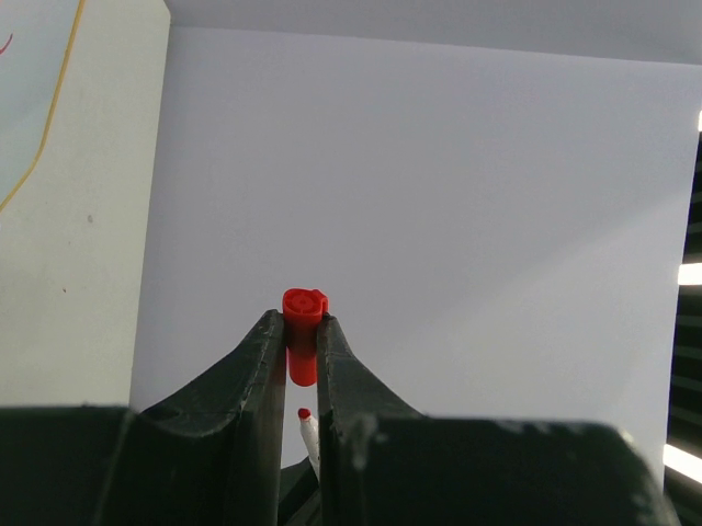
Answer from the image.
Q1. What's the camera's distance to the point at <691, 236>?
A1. 233.2 cm

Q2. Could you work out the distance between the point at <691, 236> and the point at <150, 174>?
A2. 249.4 cm

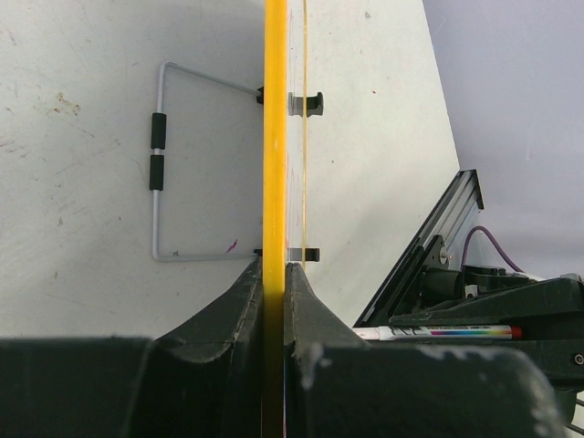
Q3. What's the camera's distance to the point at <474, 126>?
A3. 74.2 cm

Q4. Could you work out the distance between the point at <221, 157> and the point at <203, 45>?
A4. 9.3 cm

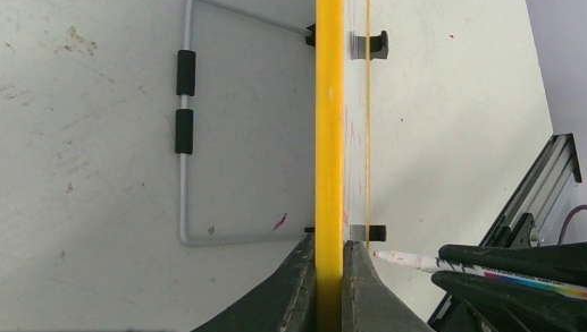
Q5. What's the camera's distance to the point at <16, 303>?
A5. 24.2 cm

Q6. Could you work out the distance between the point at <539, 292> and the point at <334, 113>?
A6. 18.9 cm

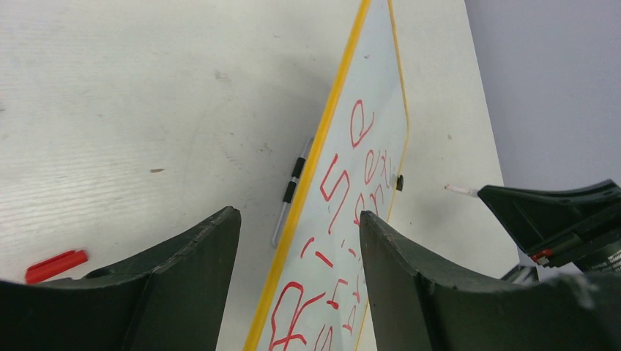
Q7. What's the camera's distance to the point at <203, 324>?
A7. 10.4 cm

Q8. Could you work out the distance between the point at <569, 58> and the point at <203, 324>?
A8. 80.6 cm

